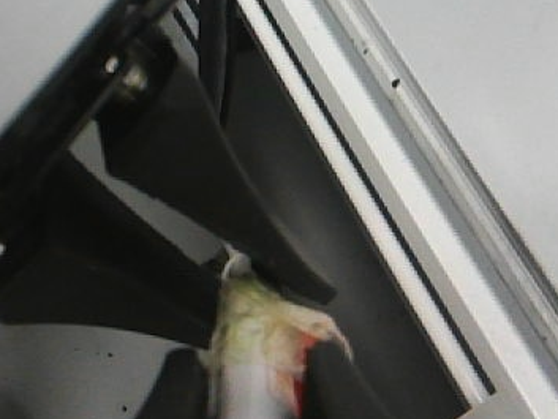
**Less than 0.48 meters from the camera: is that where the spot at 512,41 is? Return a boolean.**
True

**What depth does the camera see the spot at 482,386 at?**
0.343 meters.

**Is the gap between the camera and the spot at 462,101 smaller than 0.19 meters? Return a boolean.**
False

